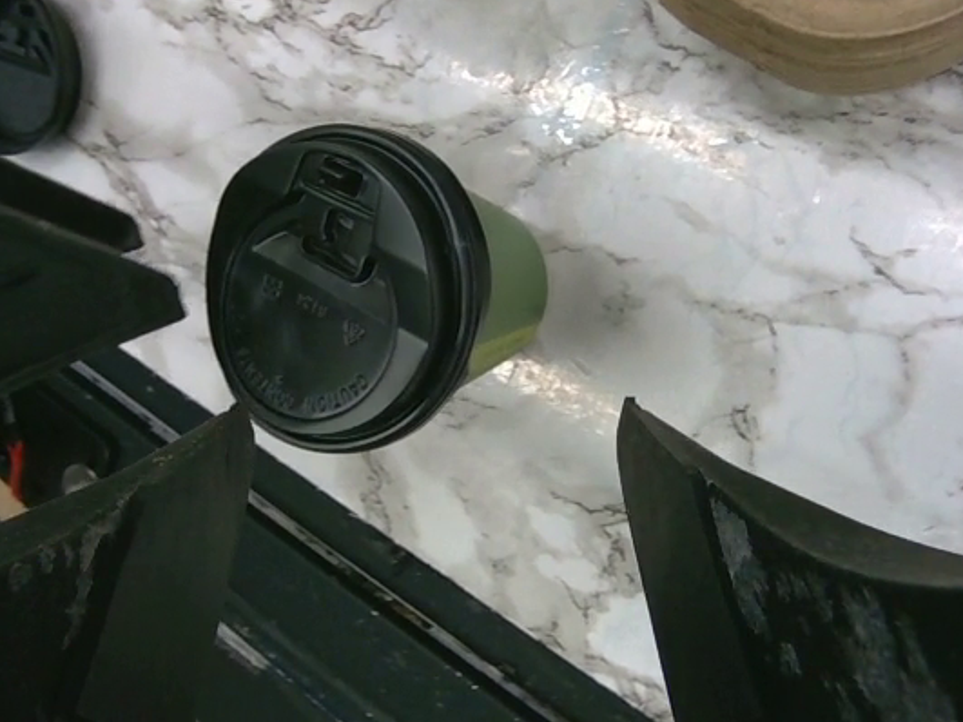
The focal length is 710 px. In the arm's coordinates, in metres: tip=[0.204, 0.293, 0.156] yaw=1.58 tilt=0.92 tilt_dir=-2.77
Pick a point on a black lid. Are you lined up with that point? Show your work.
Black lid: pixel (4, 49)
Going straight down, the gripper lands at: (600, 373)
Gap right in the image ≈ -0.324 m
Gap up in the image ≈ 0.171 m
Image right, in the arm's axes = (cos(yaw), sin(yaw)) = (cos(1.58), sin(1.58)) = (-0.009, 1.000)
Image up, in the arm's axes = (-sin(yaw), cos(yaw)) = (-1.000, -0.009)
Move = gap right × image right + gap up × image up = -0.324 × (-0.009, 1.000) + 0.171 × (-1.000, -0.009) = (-0.168, -0.326) m
Target = tip + move = (0.204, 0.293) + (-0.168, -0.326) = (0.036, -0.033) m
Length of the move = √((-0.168)² + (-0.326)²) = 0.367 m
Lined up (within 0.02 m)? 0.367 ≥ 0.02, so no
